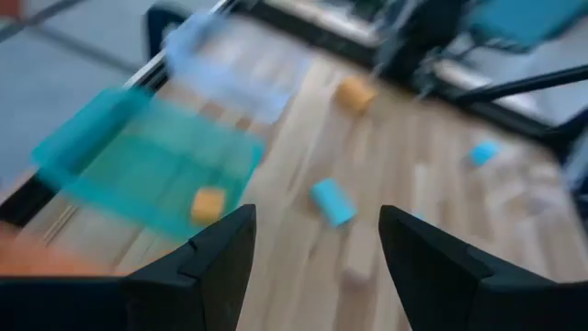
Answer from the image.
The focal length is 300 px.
From the camera's view, is the claim 'the teal block at (x=337, y=207) is not left of the orange block at (x=207, y=205)' mistaken? No
From the camera's view, which side of the teal block at (x=337, y=207) should you push, left or right, to slide it away from the orange block at (x=207, y=205)? Left
Would the teal tray at (x=138, y=152) have to move leftward in the picture to reach its centre? No
